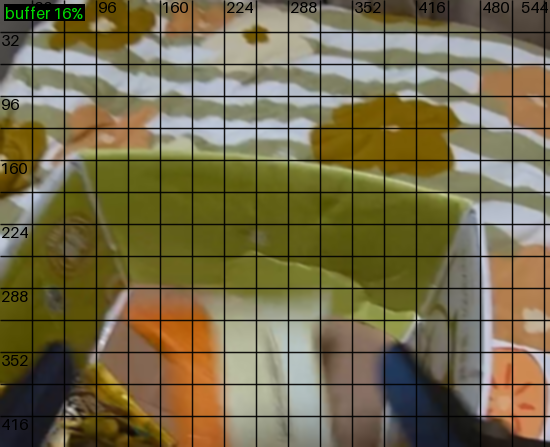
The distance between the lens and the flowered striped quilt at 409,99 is 63.1 cm.
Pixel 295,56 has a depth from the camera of 75.3 cm.
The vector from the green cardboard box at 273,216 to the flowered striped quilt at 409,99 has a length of 54.1 cm.
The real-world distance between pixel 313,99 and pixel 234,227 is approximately 50.9 cm.
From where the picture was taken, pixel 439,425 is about 8.0 cm away.
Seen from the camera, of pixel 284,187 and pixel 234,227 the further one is pixel 234,227.
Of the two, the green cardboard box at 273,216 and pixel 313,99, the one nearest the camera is the green cardboard box at 273,216.
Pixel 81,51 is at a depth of 75.4 cm.
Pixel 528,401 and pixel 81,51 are 99.7 cm apart.
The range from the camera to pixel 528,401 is 19.4 cm.
